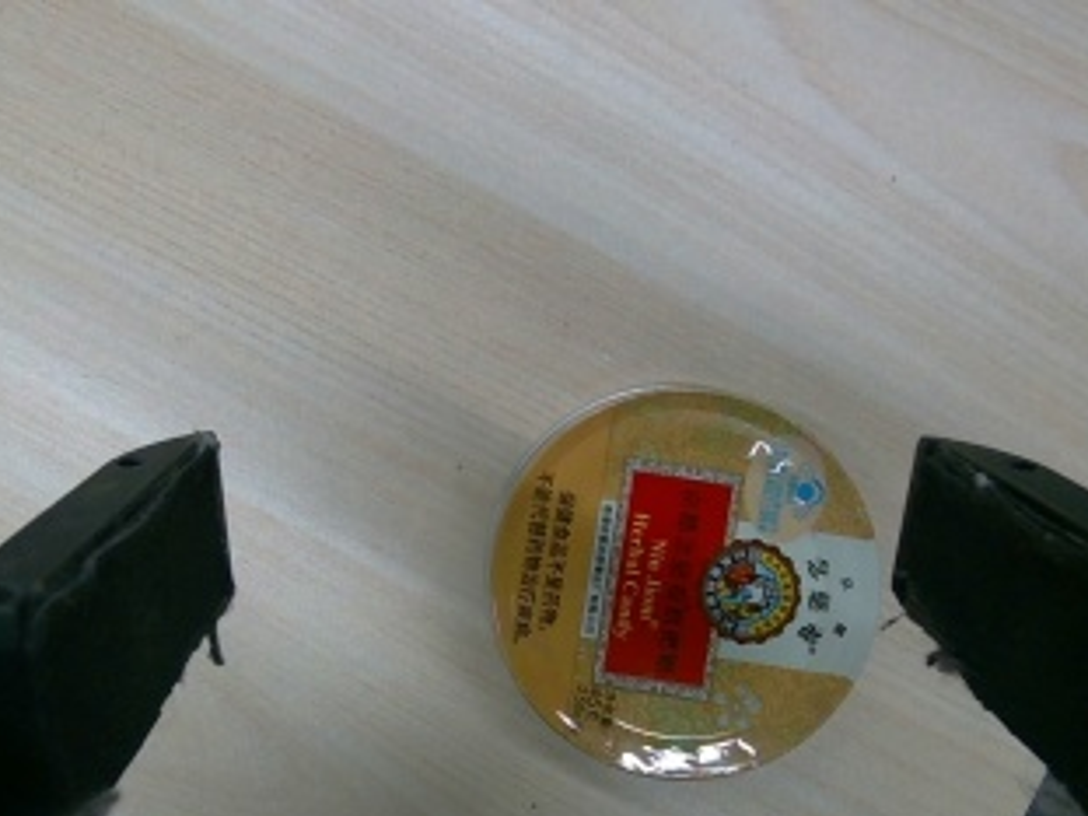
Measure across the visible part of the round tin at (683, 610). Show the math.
Actual size: about 6.5 cm
Edge pixels: (683, 390), (683, 775)
Size in pixels = 775 - 390 = 385 px
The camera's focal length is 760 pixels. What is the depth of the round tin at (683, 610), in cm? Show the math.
Depth = focal length * actual size / size in pixels = 760 * 6.5 / 385 = 12.8 cm
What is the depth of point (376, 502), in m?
0.157
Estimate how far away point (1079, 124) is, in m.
0.157
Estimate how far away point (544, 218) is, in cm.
15.8
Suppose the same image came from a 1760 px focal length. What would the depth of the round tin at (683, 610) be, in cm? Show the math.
Depth = focal length * actual size / size in pixels = 1760 * 6.5 / 385 = 29.7 cm
